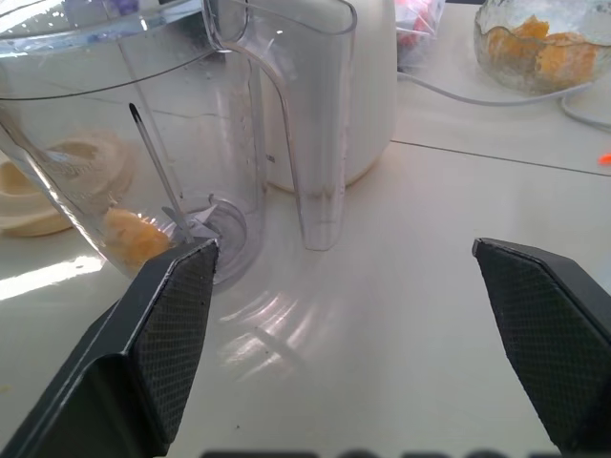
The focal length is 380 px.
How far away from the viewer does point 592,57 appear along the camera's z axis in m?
0.385

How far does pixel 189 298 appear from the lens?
79 millimetres

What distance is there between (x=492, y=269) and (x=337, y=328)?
0.149m

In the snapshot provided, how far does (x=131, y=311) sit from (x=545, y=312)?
0.248 ft

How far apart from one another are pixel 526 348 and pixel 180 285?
72 millimetres

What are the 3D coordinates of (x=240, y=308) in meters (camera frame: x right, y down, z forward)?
(-0.040, 0.052, 0.245)

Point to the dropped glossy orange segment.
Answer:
(135, 239)

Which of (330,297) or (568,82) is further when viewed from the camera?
(568,82)

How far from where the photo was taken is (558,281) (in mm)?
70

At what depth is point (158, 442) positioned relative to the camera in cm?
6.4

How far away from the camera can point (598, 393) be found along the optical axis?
0.201 ft

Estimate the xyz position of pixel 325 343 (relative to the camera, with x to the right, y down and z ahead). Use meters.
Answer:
(0.014, 0.068, 0.224)

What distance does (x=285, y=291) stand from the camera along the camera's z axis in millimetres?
250

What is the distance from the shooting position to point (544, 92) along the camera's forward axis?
39.3cm

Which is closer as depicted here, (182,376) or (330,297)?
(182,376)

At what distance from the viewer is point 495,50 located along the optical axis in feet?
1.341

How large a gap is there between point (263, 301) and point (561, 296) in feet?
0.646

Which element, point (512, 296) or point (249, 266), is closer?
point (512, 296)
